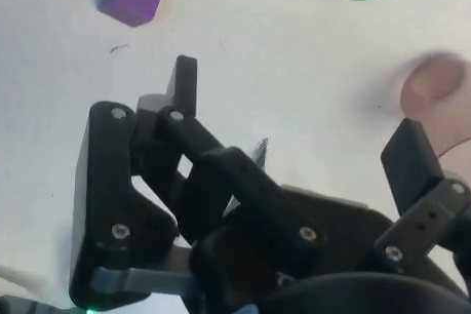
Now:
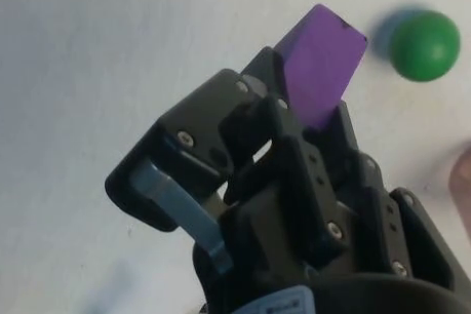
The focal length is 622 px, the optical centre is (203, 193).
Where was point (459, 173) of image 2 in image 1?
[410, 89]
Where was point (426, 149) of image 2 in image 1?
[376, 67]
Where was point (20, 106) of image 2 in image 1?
out of view
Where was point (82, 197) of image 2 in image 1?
[44, 128]
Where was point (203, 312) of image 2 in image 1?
hidden
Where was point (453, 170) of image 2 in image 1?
[403, 88]
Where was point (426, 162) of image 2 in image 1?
[377, 81]
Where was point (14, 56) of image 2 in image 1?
out of view
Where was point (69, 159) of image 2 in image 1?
[26, 91]
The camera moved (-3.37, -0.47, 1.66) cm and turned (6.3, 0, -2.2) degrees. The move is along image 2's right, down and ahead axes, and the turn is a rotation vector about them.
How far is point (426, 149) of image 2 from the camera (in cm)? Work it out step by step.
Same point in image 1: (376, 67)
Lens distortion: small
Without the rotation = (376, 67) rotated by (-6.3, 0, 2.2) degrees = (377, 143)
Shift in x = 377 - 426 = -49 px
Pixels from centre = 377 - 203 = 174 px
Depth = (focal length * move right - pixels from centre * move ahead) / shift = (622 * (-3.37) - 174 * 1.66) / (-49) = (-2096.14 - 288.84) / (-49) = -2384.98 / (-49) = 48.7 cm
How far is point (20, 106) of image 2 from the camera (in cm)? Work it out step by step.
Same point in image 1: out of view, so can't triangulate
Depth ~ 44.8 cm
